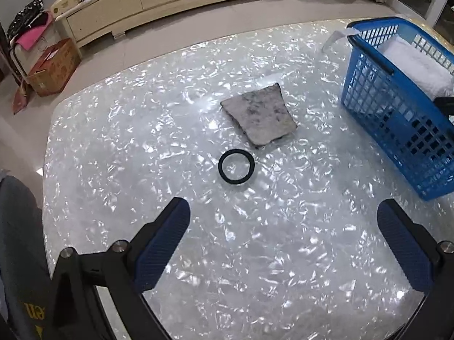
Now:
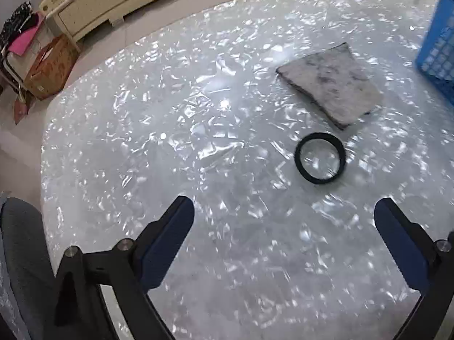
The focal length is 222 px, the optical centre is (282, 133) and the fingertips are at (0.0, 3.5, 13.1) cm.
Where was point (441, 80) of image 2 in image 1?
[359, 113]
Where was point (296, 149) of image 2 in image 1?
[220, 159]
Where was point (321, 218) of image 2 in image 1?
[231, 208]
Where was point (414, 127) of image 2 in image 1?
[323, 151]
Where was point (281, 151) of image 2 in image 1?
[212, 159]
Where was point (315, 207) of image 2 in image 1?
[228, 199]
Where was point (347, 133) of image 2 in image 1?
[261, 151]
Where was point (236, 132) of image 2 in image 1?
[186, 144]
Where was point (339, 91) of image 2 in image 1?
[260, 120]
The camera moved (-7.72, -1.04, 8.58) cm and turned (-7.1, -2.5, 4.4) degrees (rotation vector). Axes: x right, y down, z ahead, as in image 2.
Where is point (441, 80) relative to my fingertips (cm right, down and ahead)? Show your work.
Match in image 1: (359, 113)
Lens distortion: too large to triangulate
Estimated depth ≈ 22.2 cm
Right of the camera ≈ 20.2 cm
Down from the camera ≈ -6.8 cm
From the fingertips = (right, down, depth) - fingertips = (20.2, -6.8, 22.2) - (0.0, 3.5, 13.1) = (20.2, -10.3, 9.1) cm
Is that point where the fingertips would close? no
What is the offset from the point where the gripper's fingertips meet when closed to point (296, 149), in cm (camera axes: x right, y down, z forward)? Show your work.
Match in image 1: (220, 159)
Lens distortion: small
Without the rotation = (220, 159) rotated by (7.1, 2.5, -4.4) degrees = (232, 135)
Parallax in x = 232 - 296 = -64 px
Pixels from centre = 232 - 282 = -50 px
Depth = (focal length · move right - pixels from centre · move ahead) / parallax = (222 · (-7.72) - (-50) · 8.58) / (-64) = (-1713.84 - (-429)) / (-64) = -1284.84 / (-64) = 20.1 cm
Right of the camera = (x - centre x) · depth / focal length = (296 - 282) · 20.1 / 222 = 1.3 cm
Down from the camera = (y - centre y) · depth / focal length = (149 - 133) · 20.1 / 222 = 1.4 cm
From the fingertips = (right, down, depth) - fingertips = (1.3, 1.4, 20.1) - (0.0, 3.5, 13.1) = (1.3, -2.1, 7.0) cm
Is that point where the fingertips would close? no
